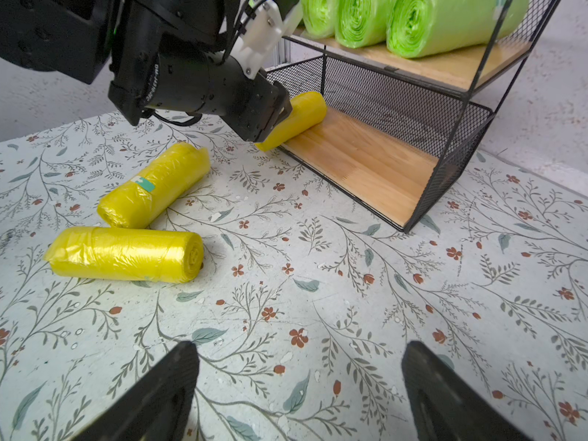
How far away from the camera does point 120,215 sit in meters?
0.270

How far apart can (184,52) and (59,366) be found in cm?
26.4

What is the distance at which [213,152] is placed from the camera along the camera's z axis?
41.9cm

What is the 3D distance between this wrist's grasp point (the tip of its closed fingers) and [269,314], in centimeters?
15.3

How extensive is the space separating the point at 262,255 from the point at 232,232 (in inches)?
2.05

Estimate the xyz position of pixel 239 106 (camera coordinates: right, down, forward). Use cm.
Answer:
(-5.8, -11.3, 26.2)

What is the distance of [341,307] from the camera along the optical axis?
0.806 feet

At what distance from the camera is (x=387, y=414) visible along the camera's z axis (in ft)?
0.628

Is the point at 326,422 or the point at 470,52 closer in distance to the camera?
the point at 326,422

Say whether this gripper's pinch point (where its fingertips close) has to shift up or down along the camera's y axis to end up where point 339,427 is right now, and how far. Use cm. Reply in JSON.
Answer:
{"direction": "down", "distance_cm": 9.6}

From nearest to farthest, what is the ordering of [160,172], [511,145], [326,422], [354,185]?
1. [326,422]
2. [160,172]
3. [354,185]
4. [511,145]

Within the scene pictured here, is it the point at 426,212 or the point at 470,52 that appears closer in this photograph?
the point at 470,52

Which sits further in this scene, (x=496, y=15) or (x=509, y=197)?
(x=509, y=197)

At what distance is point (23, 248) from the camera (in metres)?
0.295

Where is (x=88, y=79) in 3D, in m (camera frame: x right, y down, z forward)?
(-0.146, -0.093, 0.176)

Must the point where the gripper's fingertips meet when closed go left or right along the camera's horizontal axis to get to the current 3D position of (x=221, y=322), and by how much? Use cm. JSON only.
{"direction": "left", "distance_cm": 7.1}

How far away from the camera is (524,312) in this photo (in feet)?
0.787

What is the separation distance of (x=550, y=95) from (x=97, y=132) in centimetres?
76.0

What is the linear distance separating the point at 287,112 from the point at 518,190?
1.158 feet

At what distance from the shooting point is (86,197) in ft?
1.147

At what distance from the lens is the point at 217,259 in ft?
0.929

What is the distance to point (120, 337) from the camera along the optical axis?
231mm

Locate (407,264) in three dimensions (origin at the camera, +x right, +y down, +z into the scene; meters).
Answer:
(0.129, 0.046, 0.277)

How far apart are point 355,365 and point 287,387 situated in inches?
2.36

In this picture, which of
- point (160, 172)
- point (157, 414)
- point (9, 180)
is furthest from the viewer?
point (9, 180)

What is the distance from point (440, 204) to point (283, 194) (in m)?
0.219

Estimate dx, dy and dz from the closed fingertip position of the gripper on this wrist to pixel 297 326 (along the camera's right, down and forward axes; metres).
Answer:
(0.000, 0.044, 0.138)
